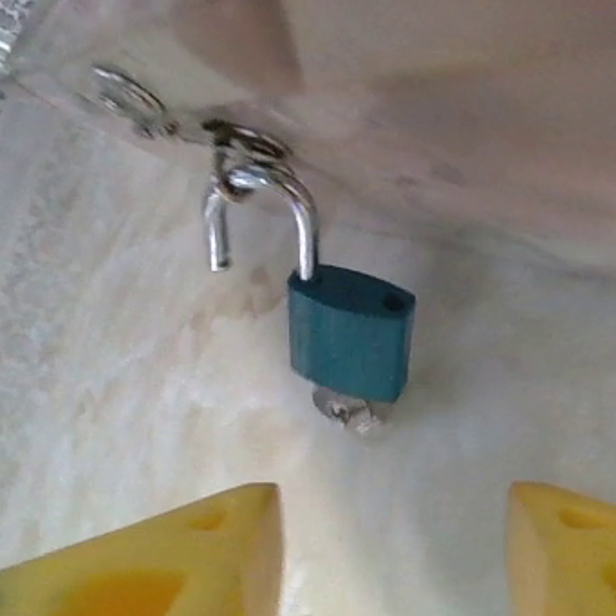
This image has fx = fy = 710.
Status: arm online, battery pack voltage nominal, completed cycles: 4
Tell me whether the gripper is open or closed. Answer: The gripper is open.
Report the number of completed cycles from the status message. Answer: The arm has completed 4 cycles.
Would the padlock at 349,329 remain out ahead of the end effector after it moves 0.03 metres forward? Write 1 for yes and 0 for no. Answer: 1
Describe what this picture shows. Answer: An unlocked teal padlock with a key in its base hangs from a metal ring on a shiny surface, with two yellow gripper fingers in the foreground.
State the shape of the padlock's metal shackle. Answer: A curved U or hook shape
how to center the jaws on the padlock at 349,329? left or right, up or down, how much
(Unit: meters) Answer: 0.008 to the left / 0.002 up
